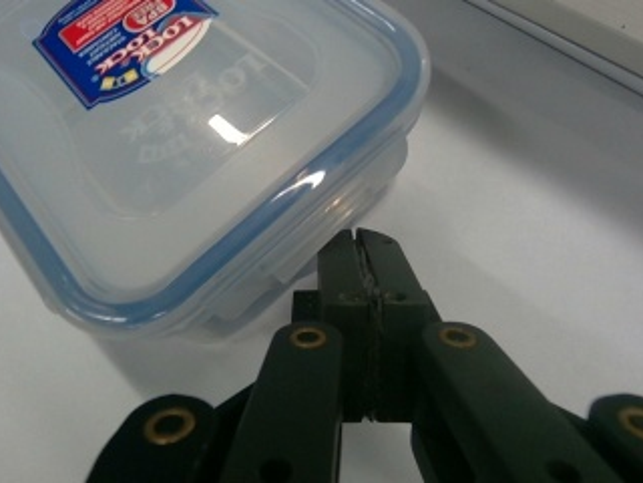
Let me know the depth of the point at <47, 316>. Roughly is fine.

5 inches

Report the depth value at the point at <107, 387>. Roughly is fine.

5 inches

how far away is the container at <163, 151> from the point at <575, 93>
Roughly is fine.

5 inches

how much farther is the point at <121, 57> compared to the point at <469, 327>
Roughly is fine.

1 inch

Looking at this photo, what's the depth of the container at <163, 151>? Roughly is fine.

3 inches

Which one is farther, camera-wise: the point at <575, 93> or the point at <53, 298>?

The point at <575, 93>

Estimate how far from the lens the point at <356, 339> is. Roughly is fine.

3 inches

